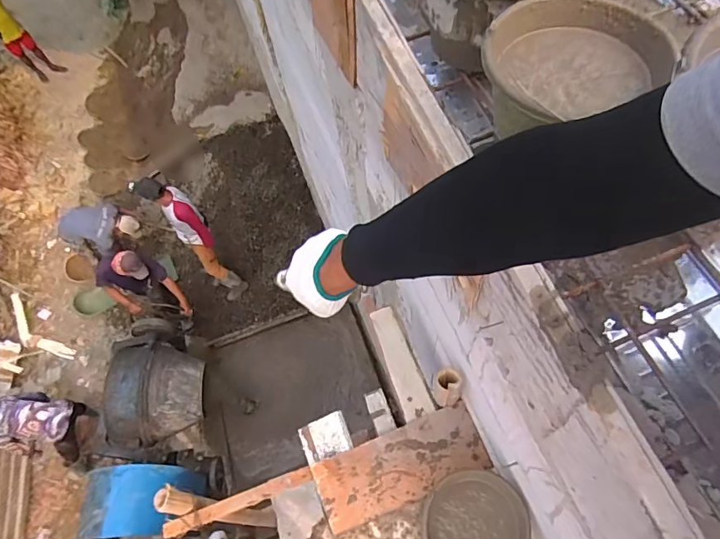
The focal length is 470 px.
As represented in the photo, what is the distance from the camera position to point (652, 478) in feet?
1.538

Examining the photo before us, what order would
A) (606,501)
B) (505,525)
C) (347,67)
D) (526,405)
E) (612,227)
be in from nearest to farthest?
(612,227)
(606,501)
(526,405)
(505,525)
(347,67)

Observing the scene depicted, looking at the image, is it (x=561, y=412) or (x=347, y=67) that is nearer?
(x=561, y=412)

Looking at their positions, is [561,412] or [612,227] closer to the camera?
[612,227]

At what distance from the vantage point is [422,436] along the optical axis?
128.1 centimetres

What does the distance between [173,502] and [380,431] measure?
566mm

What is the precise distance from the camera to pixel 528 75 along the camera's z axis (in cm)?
63.8

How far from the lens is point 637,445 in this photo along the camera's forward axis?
0.484m

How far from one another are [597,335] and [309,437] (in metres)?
0.915

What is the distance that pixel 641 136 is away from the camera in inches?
10.96

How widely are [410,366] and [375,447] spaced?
0.830 ft

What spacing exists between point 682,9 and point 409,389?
1.084 metres

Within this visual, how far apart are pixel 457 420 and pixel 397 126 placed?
2.698 ft

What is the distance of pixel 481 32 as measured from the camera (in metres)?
0.726

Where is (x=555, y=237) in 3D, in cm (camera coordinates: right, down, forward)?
(13.3, -2.2, 31.1)

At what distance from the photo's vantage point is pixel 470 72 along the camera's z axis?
2.681 ft

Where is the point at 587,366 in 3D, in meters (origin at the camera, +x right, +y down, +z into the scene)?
(0.265, 0.112, 0.523)

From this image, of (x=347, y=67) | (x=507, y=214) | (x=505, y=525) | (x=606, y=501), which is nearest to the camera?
(x=507, y=214)

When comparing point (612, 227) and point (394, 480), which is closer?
point (612, 227)

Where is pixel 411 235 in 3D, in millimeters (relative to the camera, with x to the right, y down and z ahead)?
(44, -28, 385)

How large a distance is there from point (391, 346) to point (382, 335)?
1.86 inches

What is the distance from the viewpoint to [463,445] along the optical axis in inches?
49.89

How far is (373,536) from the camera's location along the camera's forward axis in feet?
3.850
